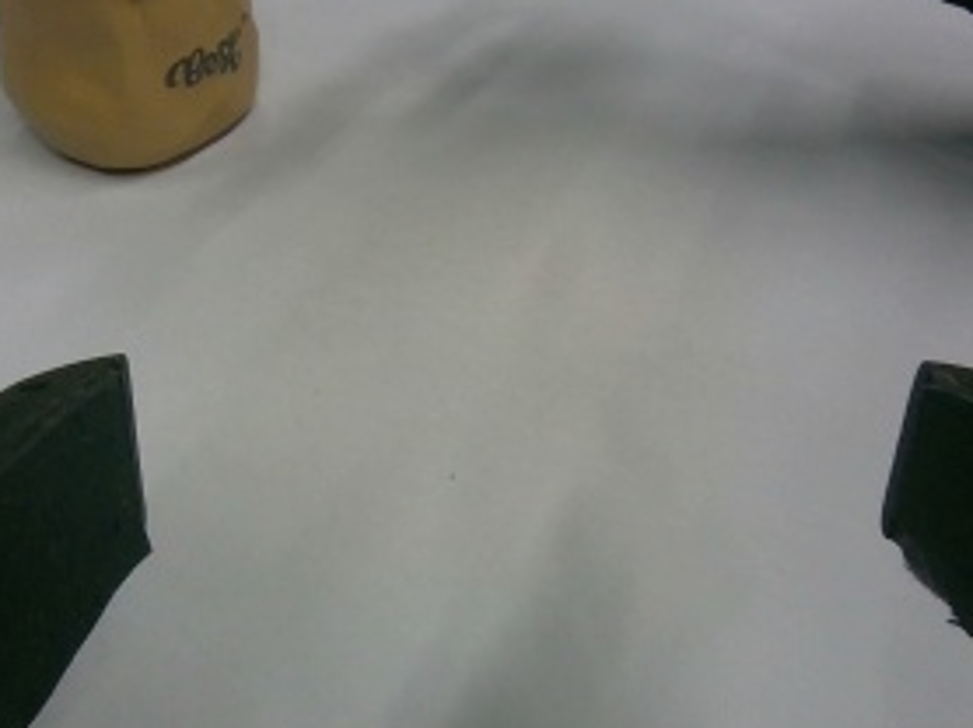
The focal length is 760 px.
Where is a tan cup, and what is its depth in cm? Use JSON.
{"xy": [127, 47], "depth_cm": 22.1}
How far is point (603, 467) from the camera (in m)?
0.20
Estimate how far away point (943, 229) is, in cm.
28.8
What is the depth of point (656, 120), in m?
0.32
